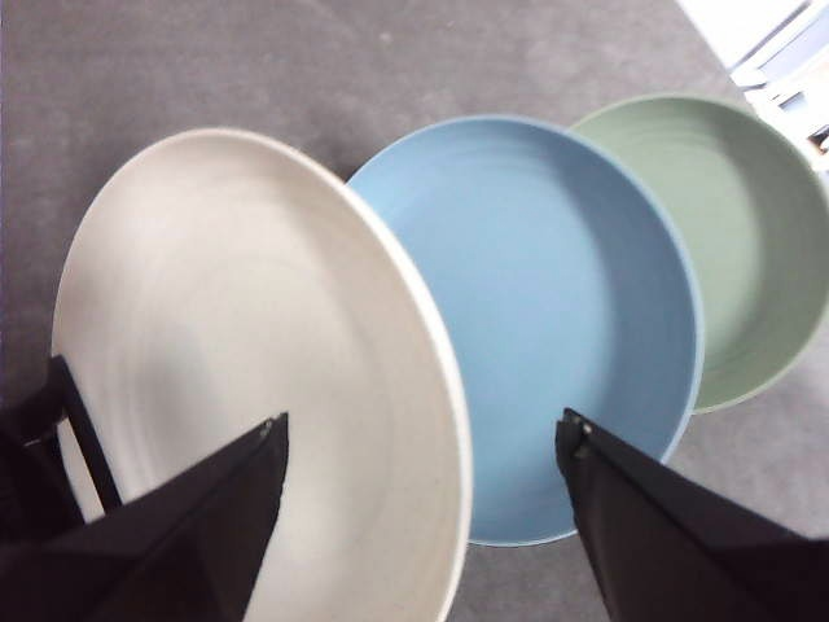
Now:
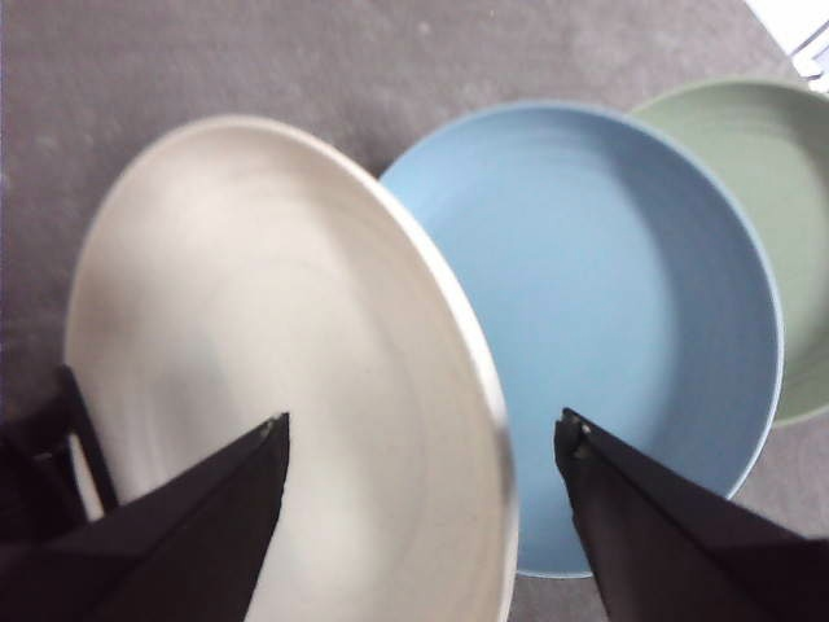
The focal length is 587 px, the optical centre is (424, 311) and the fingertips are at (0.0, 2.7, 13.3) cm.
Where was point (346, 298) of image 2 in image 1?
[320, 292]
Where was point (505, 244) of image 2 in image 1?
[463, 243]
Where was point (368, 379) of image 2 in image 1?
[341, 366]
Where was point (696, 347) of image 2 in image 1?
[630, 341]
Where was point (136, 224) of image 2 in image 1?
[119, 225]
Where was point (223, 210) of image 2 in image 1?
[207, 211]
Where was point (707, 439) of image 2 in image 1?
[639, 422]
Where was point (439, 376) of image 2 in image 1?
[406, 363]
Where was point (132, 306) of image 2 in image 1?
[115, 300]
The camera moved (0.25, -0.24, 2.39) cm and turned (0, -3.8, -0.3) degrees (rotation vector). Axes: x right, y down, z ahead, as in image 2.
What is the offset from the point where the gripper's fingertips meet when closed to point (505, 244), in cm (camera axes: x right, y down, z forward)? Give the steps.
Match in image 1: (463, 243)
Lens distortion: small
Without the rotation = (463, 243) rotated by (0, 3.8, 0.3) degrees = (503, 243)
Disparity in x = 503 - 505 = -2 px, too small to triangulate
Depth by eye ≈ 27.6 cm
Right of the camera = (x - centre x) · depth / focal length = (505 - 424) · 27.6 / 587 = 3.8 cm
Down from the camera = (y - centre y) · depth / focal length = (244 - 311) · 27.6 / 587 = -3.2 cm
Offset = (right, down, depth) - fingertips = (3.8, -3.2, 27.6) - (0.0, 2.7, 13.3) = (3.8, -5.9, 14.3) cm
Between the fingers? no
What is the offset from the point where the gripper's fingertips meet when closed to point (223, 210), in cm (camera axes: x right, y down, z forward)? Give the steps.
Match in image 1: (207, 211)
Lens distortion: small
Without the rotation = (207, 211) rotated by (0, 3.8, 0.3) degrees = (251, 212)
Disparity in x = 251 - 223 = 28 px
Pixels from centre = 251 - 424 = -173 px
Depth = (focal length · move right - pixels from centre · move ahead) / disparity = (587 · 0.25 - (-173) · 2.39) / 28 = (146.75 - (-413.47)) / 28 = 560.22 / 28 = 20.0 cm
Right of the camera = (x - centre x) · depth / focal length = (223 - 424) · 20.0 / 587 = -6.8 cm
Down from the camera = (y - centre y) · depth / focal length = (210 - 311) · 20.0 / 587 = -3.4 cm
Offset = (right, down, depth) - fingertips = (-6.8, -3.4, 20.0) - (0.0, 2.7, 13.3) = (-6.8, -6.1, 6.7) cm
Between the fingers? no
